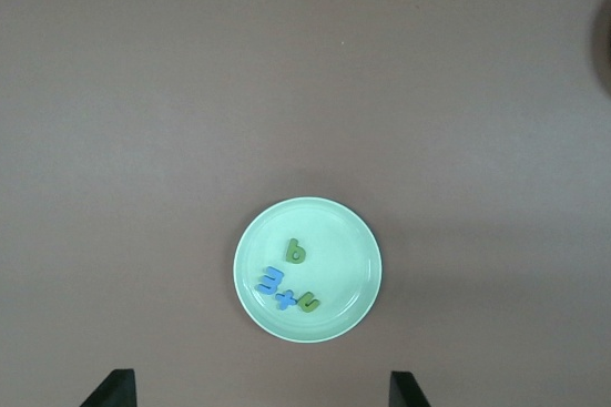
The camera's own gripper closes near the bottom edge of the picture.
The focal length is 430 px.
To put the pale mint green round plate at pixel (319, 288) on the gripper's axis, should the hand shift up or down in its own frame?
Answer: Down.
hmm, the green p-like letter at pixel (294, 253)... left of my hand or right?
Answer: Right.
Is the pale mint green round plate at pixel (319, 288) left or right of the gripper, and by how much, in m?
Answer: Right: 0.052 meters.
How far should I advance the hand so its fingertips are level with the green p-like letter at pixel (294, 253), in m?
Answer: 0.435 meters.
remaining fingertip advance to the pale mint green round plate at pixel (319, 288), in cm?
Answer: 43.8 centimeters.
